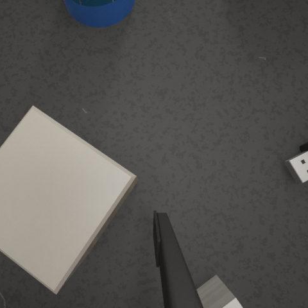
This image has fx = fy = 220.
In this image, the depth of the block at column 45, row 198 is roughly 7 cm.
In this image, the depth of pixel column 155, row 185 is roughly 11 cm.
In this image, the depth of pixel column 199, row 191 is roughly 11 cm.
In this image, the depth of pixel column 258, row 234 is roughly 11 cm.
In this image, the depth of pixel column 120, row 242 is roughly 11 cm.
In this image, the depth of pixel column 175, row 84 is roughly 12 cm.
